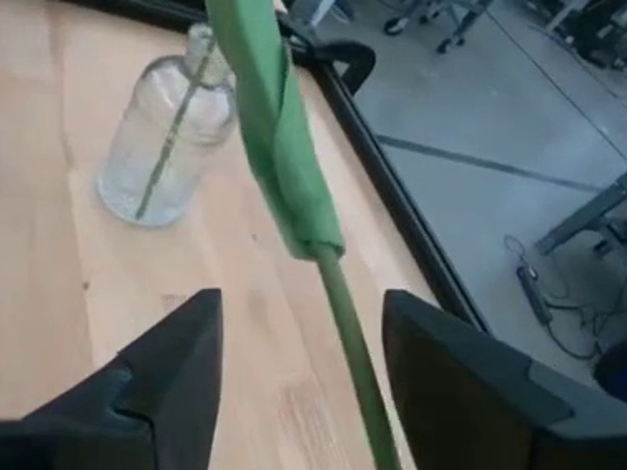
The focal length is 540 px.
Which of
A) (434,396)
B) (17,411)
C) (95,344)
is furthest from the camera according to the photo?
(95,344)

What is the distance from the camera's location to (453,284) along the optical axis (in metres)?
0.473

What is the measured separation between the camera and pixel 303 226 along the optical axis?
11.5 centimetres

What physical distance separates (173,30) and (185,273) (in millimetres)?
293

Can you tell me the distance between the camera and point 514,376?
0.074 metres

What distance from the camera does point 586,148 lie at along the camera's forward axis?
4376 millimetres

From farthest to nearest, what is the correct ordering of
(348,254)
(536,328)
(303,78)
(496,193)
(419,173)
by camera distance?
(496,193) → (419,173) → (536,328) → (303,78) → (348,254)

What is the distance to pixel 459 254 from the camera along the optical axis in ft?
7.708

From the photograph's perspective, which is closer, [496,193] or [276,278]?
[276,278]

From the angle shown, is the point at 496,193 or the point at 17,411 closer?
the point at 17,411

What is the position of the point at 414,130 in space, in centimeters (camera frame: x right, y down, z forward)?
(52.5, -55.5, 289.6)

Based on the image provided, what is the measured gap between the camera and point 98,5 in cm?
46.4

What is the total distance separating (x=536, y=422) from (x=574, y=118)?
525.5 centimetres

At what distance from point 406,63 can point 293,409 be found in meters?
3.413

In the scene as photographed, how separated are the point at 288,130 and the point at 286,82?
0.012 m

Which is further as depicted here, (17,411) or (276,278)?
(276,278)

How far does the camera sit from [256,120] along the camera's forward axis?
11.8cm

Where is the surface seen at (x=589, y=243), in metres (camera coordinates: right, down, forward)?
(1.498, 0.041, 3.129)

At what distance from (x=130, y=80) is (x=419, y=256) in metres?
0.295

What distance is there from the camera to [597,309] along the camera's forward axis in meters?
2.686

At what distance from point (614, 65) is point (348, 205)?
5.943 metres

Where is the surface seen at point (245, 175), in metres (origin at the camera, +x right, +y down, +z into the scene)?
(-0.057, -0.049, 0.438)

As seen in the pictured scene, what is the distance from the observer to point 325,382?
13.80 inches
